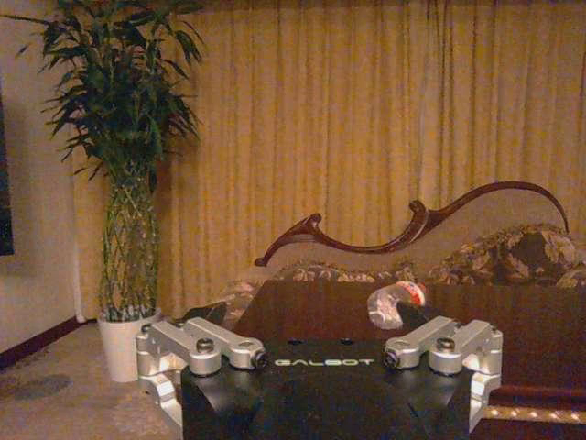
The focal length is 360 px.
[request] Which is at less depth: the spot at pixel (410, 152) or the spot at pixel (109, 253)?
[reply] the spot at pixel (109, 253)
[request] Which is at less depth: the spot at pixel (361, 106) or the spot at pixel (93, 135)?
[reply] the spot at pixel (93, 135)
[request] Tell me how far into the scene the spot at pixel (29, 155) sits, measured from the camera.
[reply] 2.26 metres
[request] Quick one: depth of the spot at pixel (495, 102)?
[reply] 2.42 metres
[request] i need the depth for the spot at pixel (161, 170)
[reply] 2.57 metres
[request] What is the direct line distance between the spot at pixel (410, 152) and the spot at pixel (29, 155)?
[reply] 2.48 metres
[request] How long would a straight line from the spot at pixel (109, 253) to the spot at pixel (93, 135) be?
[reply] 0.63 metres
